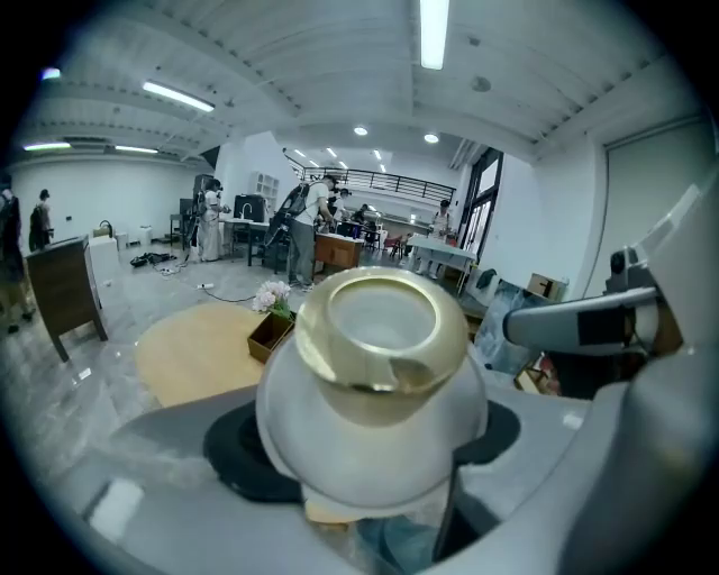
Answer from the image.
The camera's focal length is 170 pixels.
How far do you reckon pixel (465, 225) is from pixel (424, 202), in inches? Around 61.5 inches, point to point.
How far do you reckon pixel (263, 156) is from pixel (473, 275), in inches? Around 215.9 inches, point to point.
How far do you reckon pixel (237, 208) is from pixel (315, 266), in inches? Around 93.2 inches, point to point.
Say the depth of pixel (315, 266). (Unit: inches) Pixel (315, 266) sits about 92.7 inches away.
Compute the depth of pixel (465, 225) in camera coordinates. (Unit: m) It's roughly 4.554 meters from the lens.
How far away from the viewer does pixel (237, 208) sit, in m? Looks like 2.814 meters.
